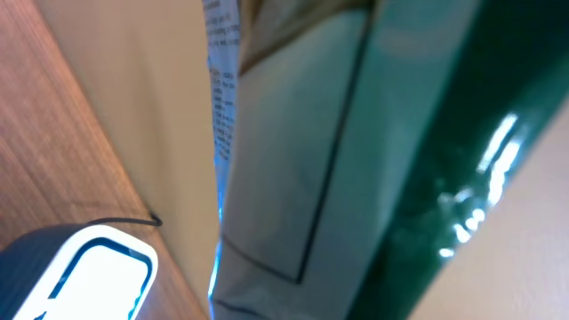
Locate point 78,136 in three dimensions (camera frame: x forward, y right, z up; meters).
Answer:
(0.297, -0.211, 0.024)

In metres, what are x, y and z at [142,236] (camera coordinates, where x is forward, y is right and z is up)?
(0.360, -0.174, -0.097)

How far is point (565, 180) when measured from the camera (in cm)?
27.5

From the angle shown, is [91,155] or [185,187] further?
[185,187]

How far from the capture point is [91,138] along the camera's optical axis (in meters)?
0.311

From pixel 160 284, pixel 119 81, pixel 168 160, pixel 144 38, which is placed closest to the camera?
pixel 144 38

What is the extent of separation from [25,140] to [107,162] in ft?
0.279

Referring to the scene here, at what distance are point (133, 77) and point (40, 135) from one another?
9.8 centimetres

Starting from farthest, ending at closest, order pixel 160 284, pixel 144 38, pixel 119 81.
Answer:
pixel 160 284, pixel 119 81, pixel 144 38

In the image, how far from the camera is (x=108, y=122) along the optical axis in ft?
1.058

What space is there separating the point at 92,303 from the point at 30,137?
15.9cm

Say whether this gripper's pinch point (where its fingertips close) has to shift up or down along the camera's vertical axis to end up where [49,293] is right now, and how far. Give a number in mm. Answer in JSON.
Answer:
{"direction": "down", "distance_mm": 46}

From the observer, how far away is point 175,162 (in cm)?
33.4

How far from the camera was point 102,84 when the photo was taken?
303mm

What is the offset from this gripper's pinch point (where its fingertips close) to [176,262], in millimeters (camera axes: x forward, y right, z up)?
(316, -150, -113)

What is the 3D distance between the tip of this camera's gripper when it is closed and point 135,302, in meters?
0.199

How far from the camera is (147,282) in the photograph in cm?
24.0

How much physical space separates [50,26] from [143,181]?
184mm

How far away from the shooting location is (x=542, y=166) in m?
0.271

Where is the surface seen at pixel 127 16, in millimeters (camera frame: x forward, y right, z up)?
(269, -145, 134)

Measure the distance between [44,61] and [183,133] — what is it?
0.473 ft

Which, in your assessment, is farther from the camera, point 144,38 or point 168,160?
point 168,160

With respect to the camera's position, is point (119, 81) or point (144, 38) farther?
point (119, 81)

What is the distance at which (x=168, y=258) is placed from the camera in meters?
0.399

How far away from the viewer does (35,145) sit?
25.4 centimetres

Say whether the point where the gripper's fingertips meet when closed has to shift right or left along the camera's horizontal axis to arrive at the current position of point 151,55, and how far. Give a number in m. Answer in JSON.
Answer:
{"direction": "left", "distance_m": 0.128}

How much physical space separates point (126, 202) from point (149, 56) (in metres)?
0.174
